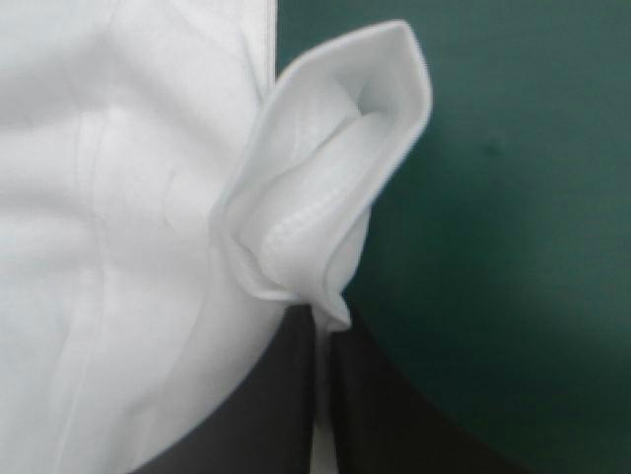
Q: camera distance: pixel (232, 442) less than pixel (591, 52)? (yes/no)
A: yes
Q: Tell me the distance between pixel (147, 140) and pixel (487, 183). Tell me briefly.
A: approx 0.086 m
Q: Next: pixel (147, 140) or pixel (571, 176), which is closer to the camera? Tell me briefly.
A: Pixel (571, 176), it seems.
